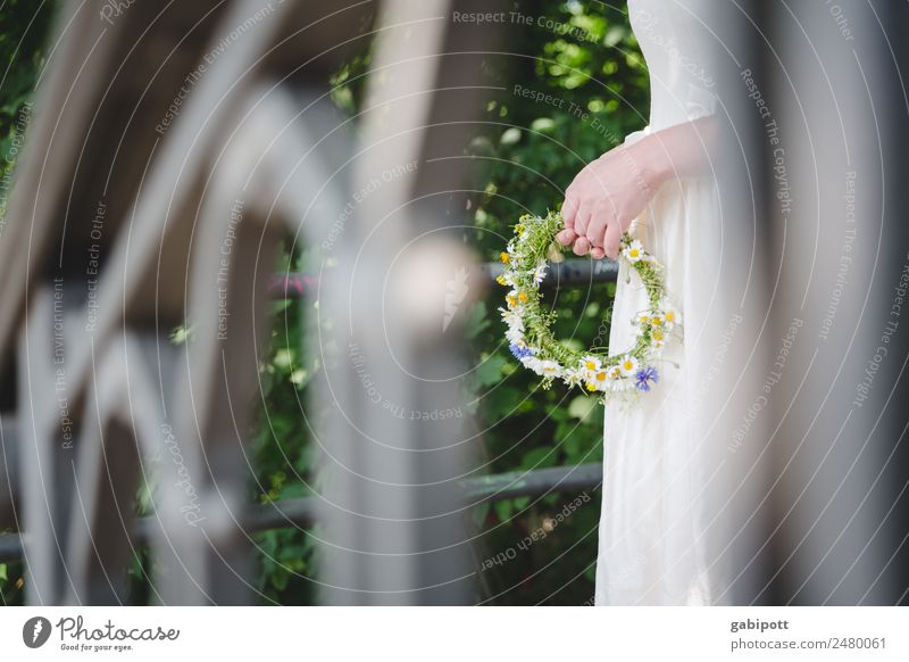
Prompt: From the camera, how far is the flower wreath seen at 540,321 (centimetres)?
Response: 149 centimetres.

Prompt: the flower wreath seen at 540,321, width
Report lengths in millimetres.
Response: 210 millimetres.

